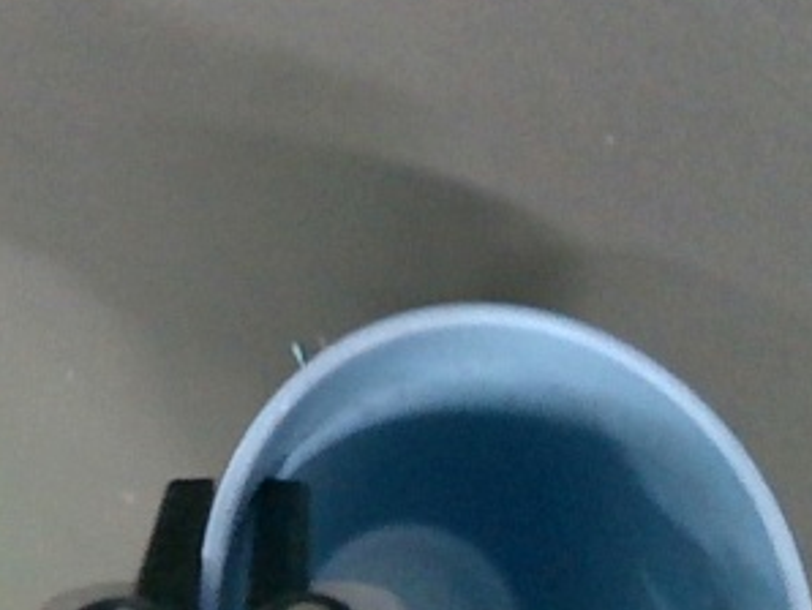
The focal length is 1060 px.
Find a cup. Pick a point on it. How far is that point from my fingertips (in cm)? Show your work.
Where the fingertips would meet: at (239, 587), depth ~ 16.4 cm
Cup: at (500, 461), depth ~ 18.9 cm
Ahead = object depth - fingertip depth = 18.9 - 16.4 = 2.5 cm
Right of the fingertips ~ 4.5 cm
Down from the fingertips ~ -1.3 cm
Total distance = sqrt(ahead**2 + right**2 + down**2) = sqrt(2.5**2 + 4.5**2 + (-1.3)**2) = 5.3 cm
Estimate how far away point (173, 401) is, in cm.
23.5
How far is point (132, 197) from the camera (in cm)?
20.1
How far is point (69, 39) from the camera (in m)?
0.18
